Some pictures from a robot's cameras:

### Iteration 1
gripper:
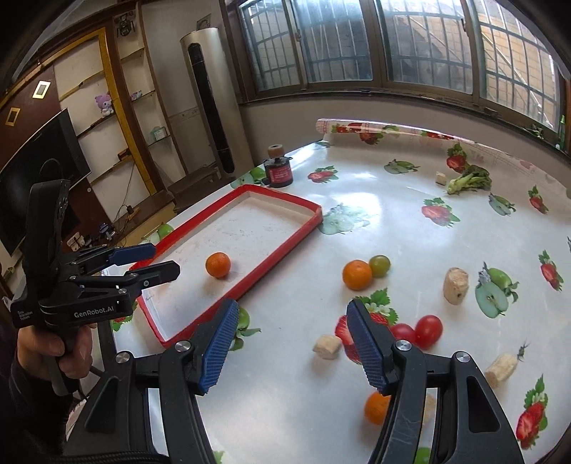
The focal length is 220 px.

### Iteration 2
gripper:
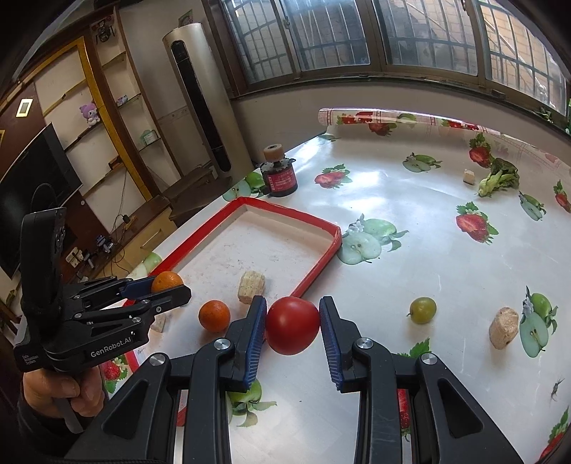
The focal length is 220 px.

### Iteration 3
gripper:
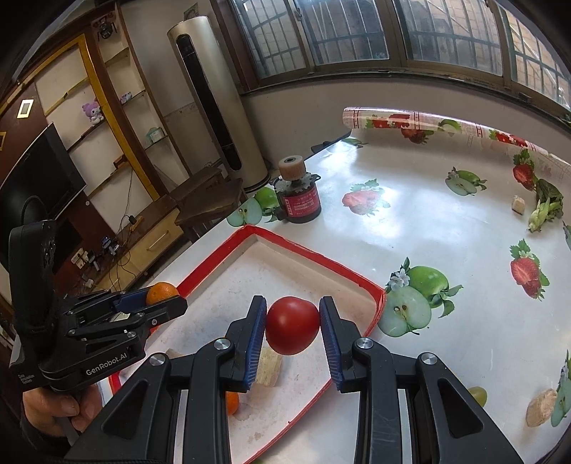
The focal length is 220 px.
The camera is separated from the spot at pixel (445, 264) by 202mm.
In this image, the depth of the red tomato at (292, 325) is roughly 109mm.
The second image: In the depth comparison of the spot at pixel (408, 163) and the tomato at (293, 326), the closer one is the tomato at (293, 326).
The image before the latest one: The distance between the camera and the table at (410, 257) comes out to 237mm.
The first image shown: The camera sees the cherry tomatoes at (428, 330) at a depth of 169mm.
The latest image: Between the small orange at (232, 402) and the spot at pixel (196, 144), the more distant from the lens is the spot at pixel (196, 144).
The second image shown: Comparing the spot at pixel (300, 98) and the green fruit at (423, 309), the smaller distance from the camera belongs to the green fruit at (423, 309).
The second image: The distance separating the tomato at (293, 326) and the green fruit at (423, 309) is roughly 137mm.
